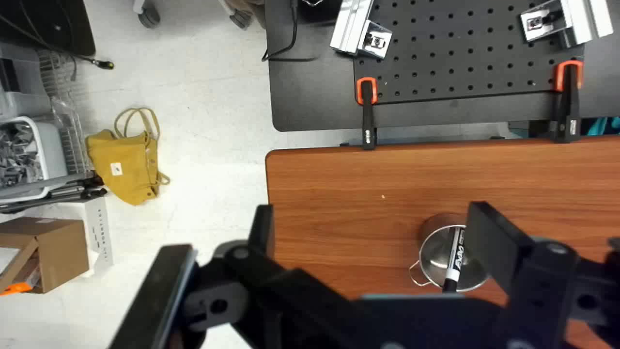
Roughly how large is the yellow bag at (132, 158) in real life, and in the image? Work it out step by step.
True size ≈ 38.7 cm
Opposite edges: (115, 120), (150, 198)
Size in pixels = √((150 − 115)² + (198 − 120)²) = 85 px
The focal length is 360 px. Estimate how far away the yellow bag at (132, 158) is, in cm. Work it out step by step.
Depth = focal length × true size / size in pixels = 360 × 38.7 / 85 = 163.9 cm
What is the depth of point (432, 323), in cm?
9.1
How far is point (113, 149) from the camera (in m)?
1.500
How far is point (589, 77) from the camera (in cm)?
49.0
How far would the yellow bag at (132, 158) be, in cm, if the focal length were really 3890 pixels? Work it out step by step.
Depth = focal length × true size / size in pixels = 3890 × 38.7 / 85 = 1771.1 cm
